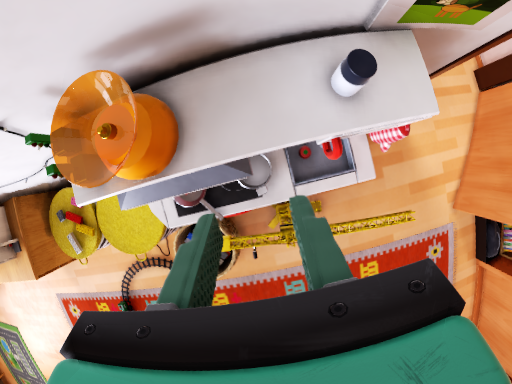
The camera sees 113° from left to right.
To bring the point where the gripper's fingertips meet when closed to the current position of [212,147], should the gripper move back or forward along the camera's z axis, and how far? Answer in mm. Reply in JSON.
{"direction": "forward", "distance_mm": 225}

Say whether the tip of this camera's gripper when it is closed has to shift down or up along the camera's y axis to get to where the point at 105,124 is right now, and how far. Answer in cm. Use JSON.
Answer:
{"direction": "up", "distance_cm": 10.2}

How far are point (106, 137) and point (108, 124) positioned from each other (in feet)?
0.06

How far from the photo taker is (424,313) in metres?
0.04

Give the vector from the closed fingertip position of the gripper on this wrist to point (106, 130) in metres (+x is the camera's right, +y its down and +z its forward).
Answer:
(-0.186, -0.093, 0.130)

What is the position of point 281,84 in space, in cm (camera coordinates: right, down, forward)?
(3.8, -15.9, 36.1)

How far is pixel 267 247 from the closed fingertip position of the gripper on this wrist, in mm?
1259

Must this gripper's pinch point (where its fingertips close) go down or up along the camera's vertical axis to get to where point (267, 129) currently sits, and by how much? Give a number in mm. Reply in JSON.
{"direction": "up", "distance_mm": 107}

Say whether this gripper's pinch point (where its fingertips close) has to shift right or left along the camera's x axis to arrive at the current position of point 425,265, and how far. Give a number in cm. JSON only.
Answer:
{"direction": "right", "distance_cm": 4.6}

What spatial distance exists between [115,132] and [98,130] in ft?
0.08

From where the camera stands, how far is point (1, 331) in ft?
5.61

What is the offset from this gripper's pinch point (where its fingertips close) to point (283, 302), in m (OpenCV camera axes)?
(0.007, 0.011, -0.091)

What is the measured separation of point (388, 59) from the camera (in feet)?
1.13

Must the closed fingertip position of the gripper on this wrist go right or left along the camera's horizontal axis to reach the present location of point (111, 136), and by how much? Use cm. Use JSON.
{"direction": "left", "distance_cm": 18.3}

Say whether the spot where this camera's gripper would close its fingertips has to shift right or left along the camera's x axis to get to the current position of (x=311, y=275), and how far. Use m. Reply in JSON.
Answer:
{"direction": "right", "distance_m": 0.020}

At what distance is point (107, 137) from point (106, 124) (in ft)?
0.06

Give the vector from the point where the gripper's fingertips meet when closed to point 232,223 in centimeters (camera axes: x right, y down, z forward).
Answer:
(-11.8, 14.3, 115.3)

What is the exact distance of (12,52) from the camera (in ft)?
0.53

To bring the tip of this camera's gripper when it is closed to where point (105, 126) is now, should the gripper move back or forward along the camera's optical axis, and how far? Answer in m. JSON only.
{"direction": "forward", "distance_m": 0.132}

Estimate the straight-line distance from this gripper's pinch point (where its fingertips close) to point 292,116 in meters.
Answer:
0.25
